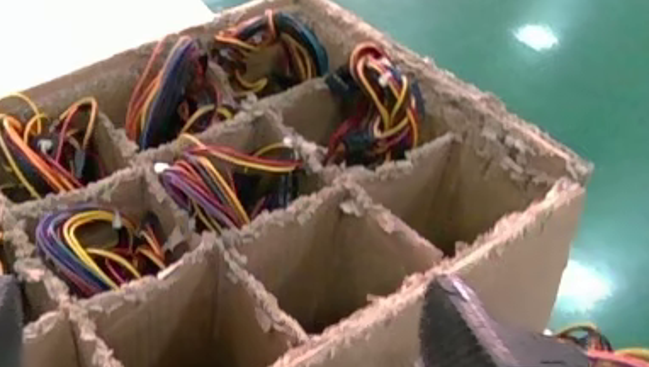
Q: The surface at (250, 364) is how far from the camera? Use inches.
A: 16.6 inches
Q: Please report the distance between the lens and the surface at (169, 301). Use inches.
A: 15.8 inches
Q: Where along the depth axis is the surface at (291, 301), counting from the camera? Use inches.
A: 18.9 inches
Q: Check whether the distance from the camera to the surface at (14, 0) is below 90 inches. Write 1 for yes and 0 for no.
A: 1
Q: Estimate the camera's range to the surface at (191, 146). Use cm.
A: 45.3 centimeters
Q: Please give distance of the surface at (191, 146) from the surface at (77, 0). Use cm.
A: 73.1 centimeters
